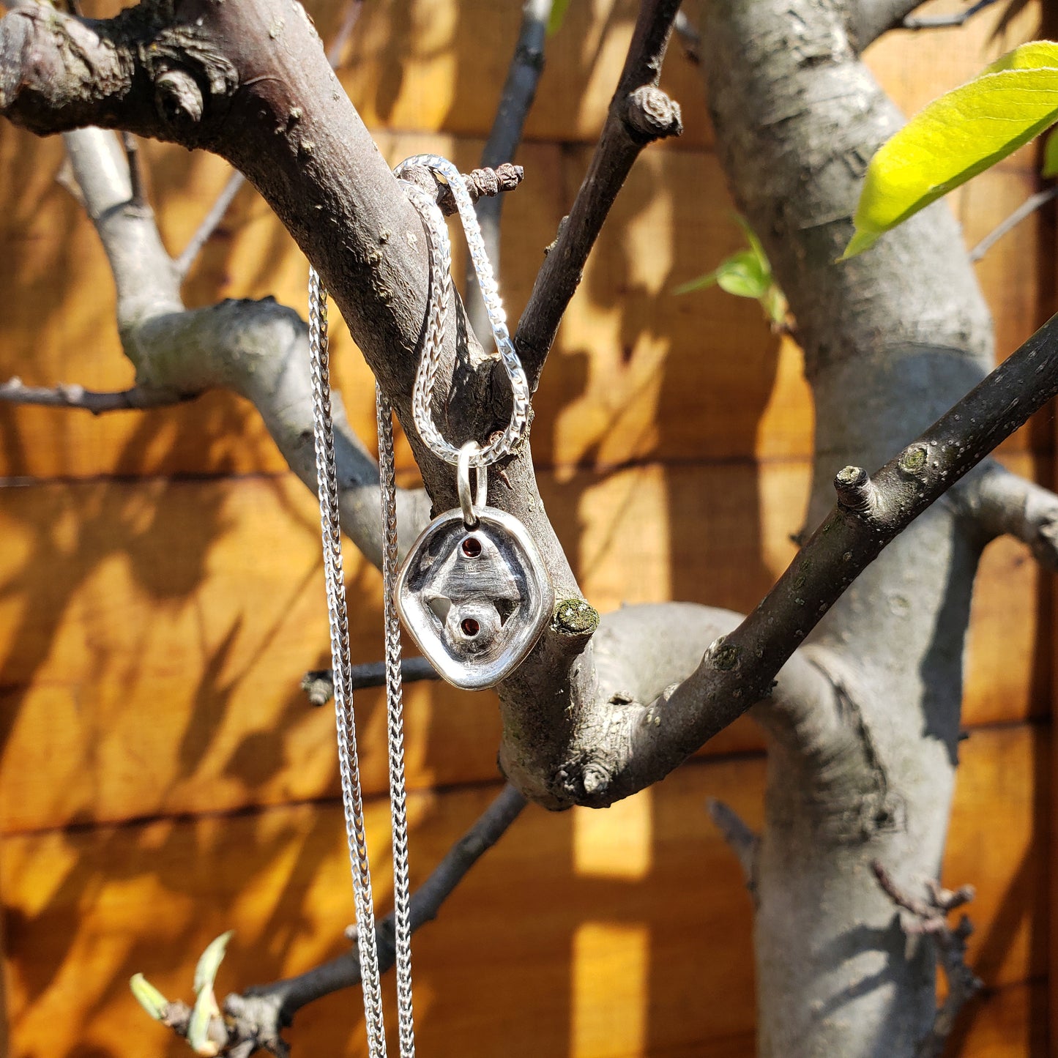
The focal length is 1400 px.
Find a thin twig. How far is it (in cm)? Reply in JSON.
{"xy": [363, 677], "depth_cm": 22.1}
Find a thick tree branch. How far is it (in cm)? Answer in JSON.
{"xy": [216, 345], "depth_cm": 22.9}
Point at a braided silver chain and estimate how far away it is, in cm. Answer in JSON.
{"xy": [440, 313], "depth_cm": 16.8}
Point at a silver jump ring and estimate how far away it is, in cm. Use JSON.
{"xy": [465, 485], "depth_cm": 16.7}
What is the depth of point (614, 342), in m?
0.33
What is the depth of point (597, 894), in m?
0.34
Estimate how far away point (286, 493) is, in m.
0.32
